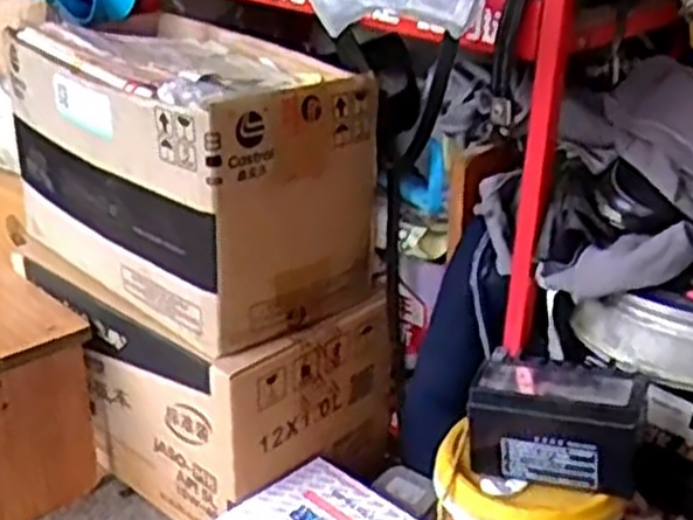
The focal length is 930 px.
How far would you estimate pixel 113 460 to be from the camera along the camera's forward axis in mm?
1079

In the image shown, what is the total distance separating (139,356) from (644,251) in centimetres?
51.2

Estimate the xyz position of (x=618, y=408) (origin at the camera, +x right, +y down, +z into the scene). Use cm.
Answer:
(23.3, 12.7, 78.8)

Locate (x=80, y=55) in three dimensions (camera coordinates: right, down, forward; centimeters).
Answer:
(-26.3, -20.2, 93.5)

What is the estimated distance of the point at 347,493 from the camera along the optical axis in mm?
938

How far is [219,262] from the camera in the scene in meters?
0.849

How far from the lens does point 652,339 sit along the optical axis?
0.852 m

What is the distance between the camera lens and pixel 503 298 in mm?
908

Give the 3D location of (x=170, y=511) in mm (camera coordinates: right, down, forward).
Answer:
(-193, 275, 1017)

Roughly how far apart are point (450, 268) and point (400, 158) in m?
0.128

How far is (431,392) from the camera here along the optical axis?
992 mm

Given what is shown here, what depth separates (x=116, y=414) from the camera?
3.425 ft

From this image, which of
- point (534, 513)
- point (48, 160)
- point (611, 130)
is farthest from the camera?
point (48, 160)

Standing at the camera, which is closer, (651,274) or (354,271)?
(651,274)

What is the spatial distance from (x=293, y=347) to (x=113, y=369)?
0.221m

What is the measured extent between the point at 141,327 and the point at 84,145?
7.44 inches

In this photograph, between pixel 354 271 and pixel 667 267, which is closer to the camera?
pixel 667 267

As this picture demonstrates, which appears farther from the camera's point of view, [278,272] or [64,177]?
[64,177]

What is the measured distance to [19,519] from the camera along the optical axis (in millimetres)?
1008

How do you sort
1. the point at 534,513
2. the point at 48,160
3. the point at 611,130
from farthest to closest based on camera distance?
1. the point at 48,160
2. the point at 611,130
3. the point at 534,513

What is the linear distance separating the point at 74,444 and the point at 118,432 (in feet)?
0.159

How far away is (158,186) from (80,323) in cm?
20.5

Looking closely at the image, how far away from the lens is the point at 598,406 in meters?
0.795
